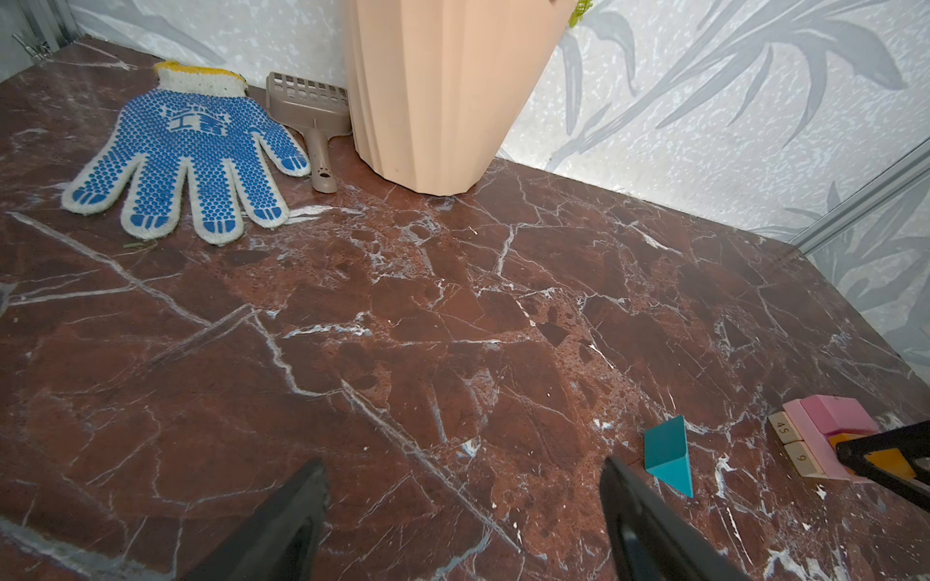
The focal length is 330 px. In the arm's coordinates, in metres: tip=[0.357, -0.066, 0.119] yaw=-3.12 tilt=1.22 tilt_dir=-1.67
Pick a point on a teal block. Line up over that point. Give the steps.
Teal block: pixel (666, 438)
Spot straight below the gripper: (395, 536)
Error right in the picture ~ 0.189 m
Error up in the picture ~ 0.057 m
Picture right, in the arm's axes = (cos(yaw), sin(yaw)) = (cos(-3.12), sin(-3.12)) = (-1.000, -0.022)
Picture up, in the arm's axes = (-sin(yaw), cos(yaw)) = (0.022, -1.000)
Move = error right * picture right + error up * picture up = 0.189 * (-1.000, -0.022) + 0.057 * (0.022, -1.000) = (-0.188, -0.061) m
Target = tip + move = (0.357, -0.066) + (-0.188, -0.061) = (0.169, -0.127) m
Distance to move = sqrt((-0.188)**2 + (-0.061)**2) = 0.198 m
Lined up before the move (within 0.02 m)? 0.198 >= 0.02, so no
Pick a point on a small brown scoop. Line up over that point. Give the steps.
Small brown scoop: pixel (308, 105)
Spot straight below the gripper: (395, 536)
Error right in the picture ~ -0.139 m
Error up in the picture ~ 0.334 m
Picture right, in the arm's axes = (cos(yaw), sin(yaw)) = (cos(-3.12), sin(-3.12)) = (-1.000, -0.022)
Picture up, in the arm's axes = (-sin(yaw), cos(yaw)) = (0.022, -1.000)
Move = error right * picture right + error up * picture up = -0.139 * (-1.000, -0.022) + 0.334 * (0.022, -1.000) = (0.146, -0.331) m
Target = tip + move = (0.357, -0.066) + (0.146, -0.331) = (0.503, -0.397) m
Distance to move = sqrt(0.146**2 + (-0.331)**2) = 0.362 m
Lined up before the move (within 0.02 m)? 0.362 >= 0.02, so no
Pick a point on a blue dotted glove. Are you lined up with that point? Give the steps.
Blue dotted glove: pixel (195, 131)
Spot straight below the gripper: (395, 536)
Error right in the picture ~ -0.212 m
Error up in the picture ~ 0.264 m
Picture right, in the arm's axes = (cos(yaw), sin(yaw)) = (cos(-3.12), sin(-3.12)) = (-1.000, -0.022)
Picture up, in the arm's axes = (-sin(yaw), cos(yaw)) = (0.022, -1.000)
Move = error right * picture right + error up * picture up = -0.212 * (-1.000, -0.022) + 0.264 * (0.022, -1.000) = (0.218, -0.259) m
Target = tip + move = (0.357, -0.066) + (0.218, -0.259) = (0.575, -0.325) m
Distance to move = sqrt(0.218**2 + (-0.259)**2) = 0.339 m
Lined up (within 0.02 m)? 0.339 >= 0.02, so no
